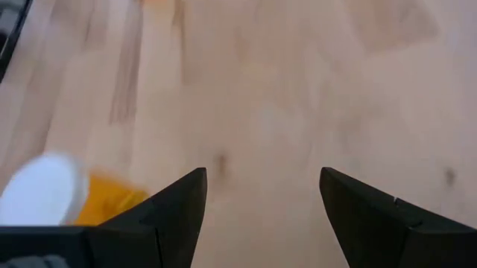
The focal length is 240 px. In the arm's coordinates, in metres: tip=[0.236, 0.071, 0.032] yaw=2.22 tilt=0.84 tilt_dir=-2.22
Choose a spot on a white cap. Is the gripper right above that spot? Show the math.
White cap: at (43, 197)
Spot straight below the gripper: (276, 194)
Gap right in the picture ≈ -0.099 m
Gap up in the picture ≈ -0.009 m
Picture right, in the arm's axes = (cos(yaw), sin(yaw)) = (cos(2.22), sin(2.22)) = (-0.605, 0.797)
Picture up, in the arm's axes = (-sin(yaw), cos(yaw)) = (-0.797, -0.605)
Move = gap right · picture right + gap up · picture up = -0.099 · (-0.605, 0.797) + (-0.009) · (-0.797, -0.605) = (0.067, -0.073) m
New position = tip + move = (0.236, 0.071) + (0.067, -0.073) = (0.303, -0.002) m
Distance to move = √(0.067² + (-0.073)²) = 0.099 m
Lined up (within 0.02 m)? 0.099 ≥ 0.02, so no
